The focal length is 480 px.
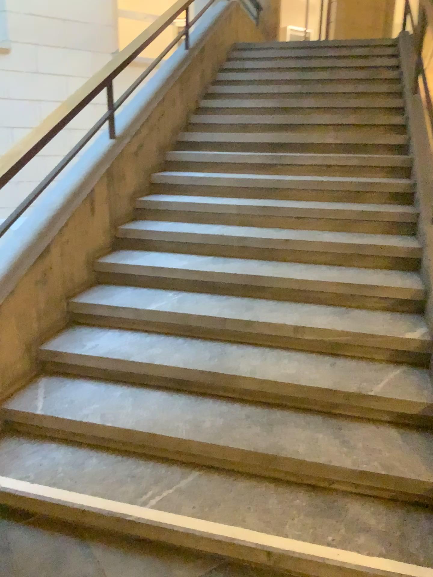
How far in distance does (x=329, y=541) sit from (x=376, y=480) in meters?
0.34

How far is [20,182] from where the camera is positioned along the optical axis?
2404mm

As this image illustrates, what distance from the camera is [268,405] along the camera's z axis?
2258 mm

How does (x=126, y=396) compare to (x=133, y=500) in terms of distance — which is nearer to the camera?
(x=133, y=500)

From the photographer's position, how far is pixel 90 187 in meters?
2.94

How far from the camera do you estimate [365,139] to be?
398cm

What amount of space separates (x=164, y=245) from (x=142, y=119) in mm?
1120

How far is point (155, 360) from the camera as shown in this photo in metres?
2.38

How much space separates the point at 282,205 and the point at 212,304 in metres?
1.08

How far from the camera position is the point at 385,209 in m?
3.21

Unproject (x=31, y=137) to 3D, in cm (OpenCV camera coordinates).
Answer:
(-95, -75, 250)

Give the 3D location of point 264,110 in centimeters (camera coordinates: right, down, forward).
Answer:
(46, -162, 455)

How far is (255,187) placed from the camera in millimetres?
3570

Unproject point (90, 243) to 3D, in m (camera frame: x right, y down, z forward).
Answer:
(-0.77, -0.24, 2.97)

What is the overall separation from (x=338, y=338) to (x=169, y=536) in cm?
121

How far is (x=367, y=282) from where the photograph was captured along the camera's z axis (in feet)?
8.89

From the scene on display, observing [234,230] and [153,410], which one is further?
[234,230]

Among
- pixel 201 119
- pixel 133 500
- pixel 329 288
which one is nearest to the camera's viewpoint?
pixel 133 500

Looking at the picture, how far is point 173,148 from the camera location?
409cm

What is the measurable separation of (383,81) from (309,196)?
1935mm

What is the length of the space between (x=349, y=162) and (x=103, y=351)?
8.08 feet

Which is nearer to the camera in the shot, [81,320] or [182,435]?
[182,435]

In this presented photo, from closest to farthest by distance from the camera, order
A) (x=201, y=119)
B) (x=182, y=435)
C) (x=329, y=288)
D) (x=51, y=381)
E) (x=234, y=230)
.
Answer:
(x=182, y=435), (x=51, y=381), (x=329, y=288), (x=234, y=230), (x=201, y=119)
